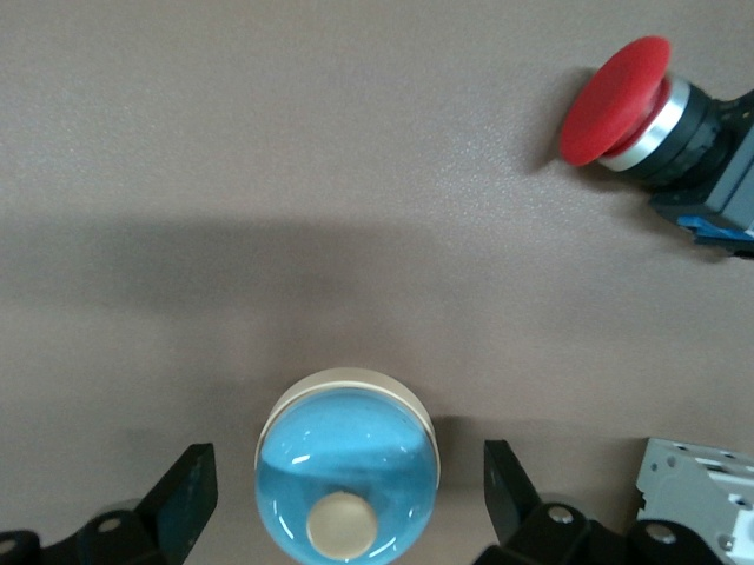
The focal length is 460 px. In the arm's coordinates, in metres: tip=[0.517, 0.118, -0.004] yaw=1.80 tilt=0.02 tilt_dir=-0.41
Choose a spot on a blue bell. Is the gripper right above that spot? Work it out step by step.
Blue bell: at (348, 478)
Going straight down, the gripper lands at: (349, 450)
Gap right in the image ≈ 0.002 m
Gap up in the image ≈ 0.009 m, after correcting for the viewing angle (in raw pixels, the point is below the landing spot)
Image right, in the arm's axes = (cos(yaw), sin(yaw)) = (cos(1.80), sin(1.80)) = (-0.227, 0.974)
Image up, in the arm's axes = (-sin(yaw), cos(yaw)) = (-0.974, -0.227)
Move = gap right × image right + gap up × image up = 0.002 × (-0.227, 0.974) + 0.009 × (-0.974, -0.227) = (-0.009, 0.000) m
Target = tip + move = (0.517, 0.118) + (-0.009, 0.000) = (0.508, 0.118) m
Length of the move = √((-0.009)² + 0.000²) = 0.009 m
Lined up (within 0.02 m)? 0.009 < 0.02, so yes
